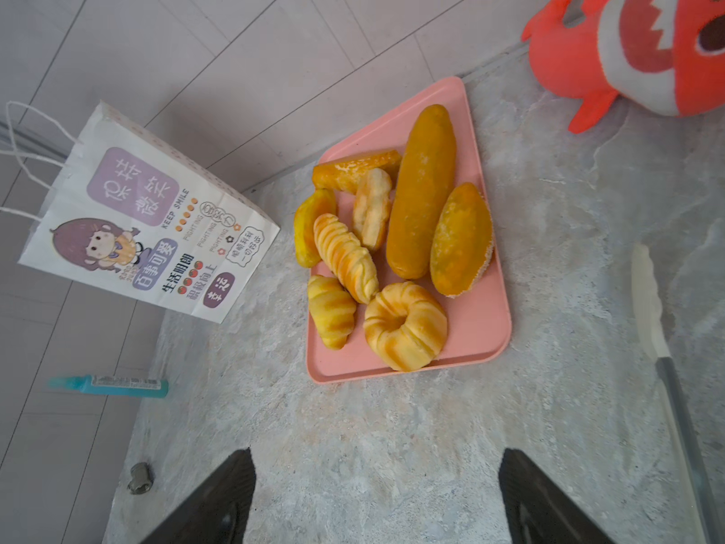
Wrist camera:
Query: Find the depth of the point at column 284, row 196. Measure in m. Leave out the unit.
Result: 0.621
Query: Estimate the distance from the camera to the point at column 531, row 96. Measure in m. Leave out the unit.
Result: 0.373
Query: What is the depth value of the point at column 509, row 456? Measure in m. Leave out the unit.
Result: 0.081
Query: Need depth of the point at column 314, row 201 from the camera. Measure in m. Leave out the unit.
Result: 0.467
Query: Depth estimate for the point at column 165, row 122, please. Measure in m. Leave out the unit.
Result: 0.609
